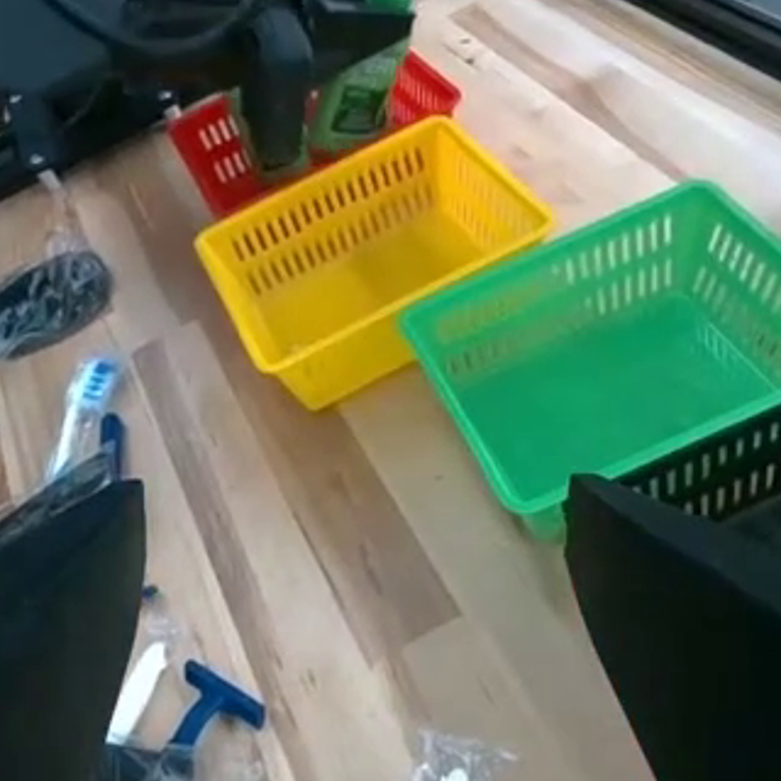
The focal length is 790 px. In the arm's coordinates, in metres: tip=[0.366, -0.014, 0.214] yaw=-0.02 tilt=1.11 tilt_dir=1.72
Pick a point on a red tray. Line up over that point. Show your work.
Red tray: at (208, 150)
Spot straight below the gripper: below the image
Error right in the image ≈ -0.125 m
Error up in the image ≈ 0.378 m
Image right, in the arm's axes = (cos(yaw), sin(yaw)) = (cos(-0.02), sin(-0.02)) = (1.000, -0.020)
Image up, in the arm's axes = (-sin(yaw), cos(yaw)) = (0.020, 1.000)
Move = error right × image right + error up × image up = -0.125 × (1.000, -0.020) + 0.378 × (0.020, 1.000) = (-0.117, 0.381) m
Target = tip + move = (0.366, -0.014) + (-0.117, 0.381) = (0.249, 0.367) m
Distance to move = √((-0.117)² + 0.381²) = 0.399 m
Lined up to begin with (within 0.02 m)? 0.399 ≥ 0.02, so no
